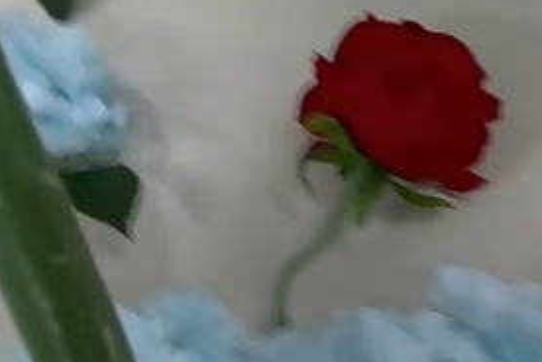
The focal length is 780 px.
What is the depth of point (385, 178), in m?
0.347
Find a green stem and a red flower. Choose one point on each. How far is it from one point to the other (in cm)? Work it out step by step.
Green stem: pixel (346, 209), depth ~ 38.0 cm
Red flower: pixel (417, 105), depth ~ 31.6 cm
Gap in the image plane ~ 5.0 cm
Depth gap = 38.0 - 31.6 = 6.4 cm
Total distance = sqrt(gap in the image plane**2 + depth gap**2) = sqrt(5.0**2 + 6.4**2) = 8.1 cm
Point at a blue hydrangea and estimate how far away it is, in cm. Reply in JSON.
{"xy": [67, 87], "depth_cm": 41.8}
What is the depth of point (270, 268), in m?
0.389
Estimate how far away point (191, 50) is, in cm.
46.1
